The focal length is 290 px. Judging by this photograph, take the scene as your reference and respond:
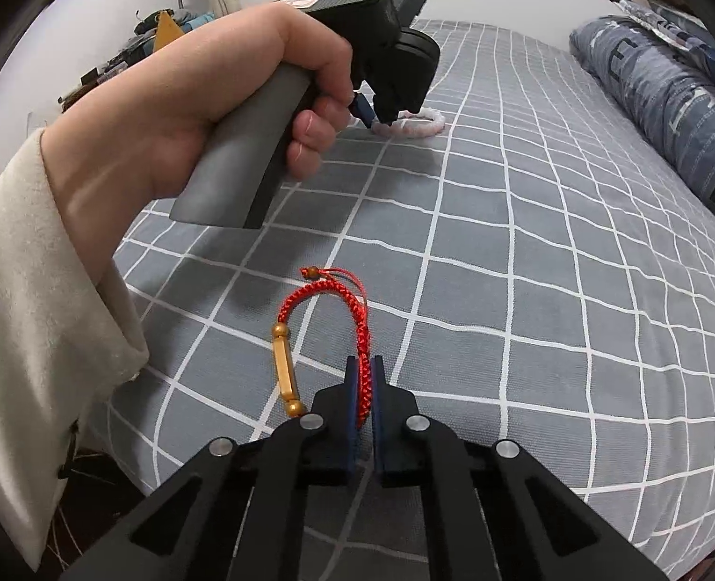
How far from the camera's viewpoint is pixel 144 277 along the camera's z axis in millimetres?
162

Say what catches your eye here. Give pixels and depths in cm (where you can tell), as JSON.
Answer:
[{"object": "red braided cord bracelet", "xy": [332, 295]}, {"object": "gold tube bead", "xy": [285, 365], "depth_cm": 11.8}]

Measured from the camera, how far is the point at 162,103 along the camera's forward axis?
0.071 metres

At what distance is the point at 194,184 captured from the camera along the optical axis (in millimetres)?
91

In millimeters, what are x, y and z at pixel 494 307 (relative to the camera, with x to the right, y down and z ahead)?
(71, 8, 136)

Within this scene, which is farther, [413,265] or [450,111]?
[450,111]

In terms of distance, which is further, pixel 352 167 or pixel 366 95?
pixel 366 95

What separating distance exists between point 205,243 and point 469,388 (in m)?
0.178

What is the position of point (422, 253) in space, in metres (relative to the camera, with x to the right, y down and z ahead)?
(0.036, -0.021, 0.157)

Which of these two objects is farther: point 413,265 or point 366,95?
point 366,95

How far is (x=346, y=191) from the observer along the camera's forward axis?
0.189 meters

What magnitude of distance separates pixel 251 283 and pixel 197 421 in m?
0.078

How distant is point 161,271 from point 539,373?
0.231m

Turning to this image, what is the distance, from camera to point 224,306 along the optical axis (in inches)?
5.58

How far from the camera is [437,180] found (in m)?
0.190

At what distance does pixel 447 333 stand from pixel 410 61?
0.472 feet

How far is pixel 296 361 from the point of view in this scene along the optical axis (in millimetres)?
124

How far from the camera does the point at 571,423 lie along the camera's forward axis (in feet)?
0.306
